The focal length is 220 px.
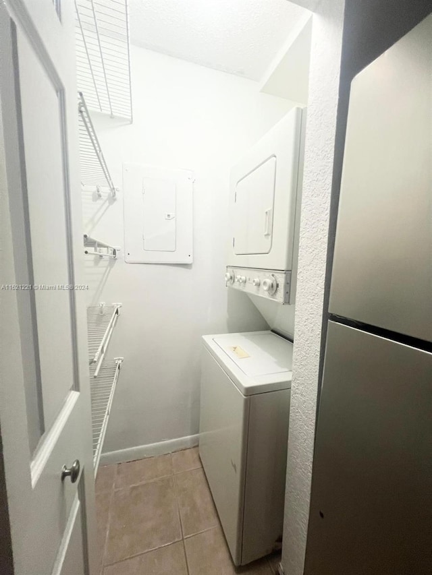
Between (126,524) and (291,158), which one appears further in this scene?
(126,524)

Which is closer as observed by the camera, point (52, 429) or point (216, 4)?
point (52, 429)

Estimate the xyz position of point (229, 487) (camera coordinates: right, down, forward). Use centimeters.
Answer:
(7, 106, 115)

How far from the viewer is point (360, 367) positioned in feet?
1.91

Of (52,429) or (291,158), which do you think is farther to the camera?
(291,158)

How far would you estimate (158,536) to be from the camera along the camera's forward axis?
1.27m

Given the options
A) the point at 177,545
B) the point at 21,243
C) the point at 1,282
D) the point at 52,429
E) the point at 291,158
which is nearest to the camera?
the point at 1,282

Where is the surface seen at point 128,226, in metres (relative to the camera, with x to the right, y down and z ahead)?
(-0.64, -0.45, 1.59)

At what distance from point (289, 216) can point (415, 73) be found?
60 cm

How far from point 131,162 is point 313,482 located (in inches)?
78.5

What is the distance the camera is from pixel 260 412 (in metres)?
1.04

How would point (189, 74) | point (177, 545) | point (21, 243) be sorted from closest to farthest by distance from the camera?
point (21, 243) → point (177, 545) → point (189, 74)

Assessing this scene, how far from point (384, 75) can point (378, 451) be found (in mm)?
912

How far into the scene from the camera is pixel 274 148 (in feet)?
3.76

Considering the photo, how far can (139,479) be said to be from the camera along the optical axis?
5.28 ft

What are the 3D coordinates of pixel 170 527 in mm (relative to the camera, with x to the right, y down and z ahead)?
(-277, 1462, 1318)

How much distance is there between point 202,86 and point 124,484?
2996 mm

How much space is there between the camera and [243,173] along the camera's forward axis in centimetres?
145

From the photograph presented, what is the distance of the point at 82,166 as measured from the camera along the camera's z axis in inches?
55.9

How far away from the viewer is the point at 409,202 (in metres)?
0.47

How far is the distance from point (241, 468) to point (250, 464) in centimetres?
5

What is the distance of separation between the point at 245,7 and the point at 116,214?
141 cm

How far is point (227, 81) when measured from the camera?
1.68 m
